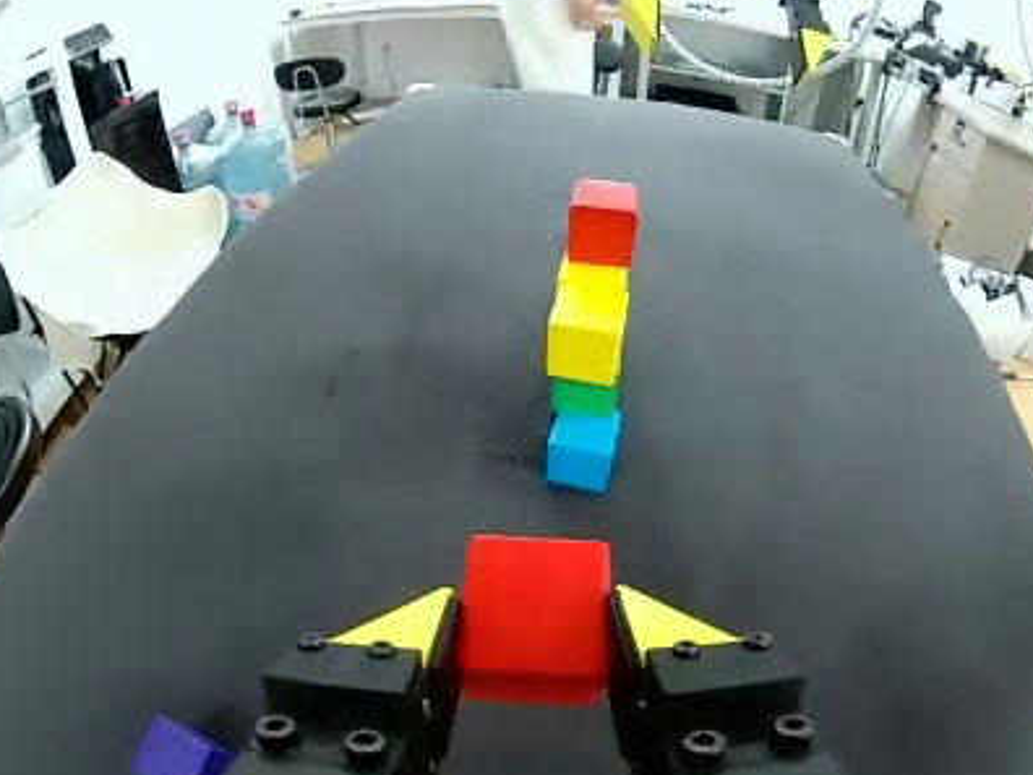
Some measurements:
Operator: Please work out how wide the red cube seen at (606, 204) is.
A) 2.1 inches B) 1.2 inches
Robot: B
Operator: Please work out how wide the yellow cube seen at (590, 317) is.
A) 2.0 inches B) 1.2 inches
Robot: B
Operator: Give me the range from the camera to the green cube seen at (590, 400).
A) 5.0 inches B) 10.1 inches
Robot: B
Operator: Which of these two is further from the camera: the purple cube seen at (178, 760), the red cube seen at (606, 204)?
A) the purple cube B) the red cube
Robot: B
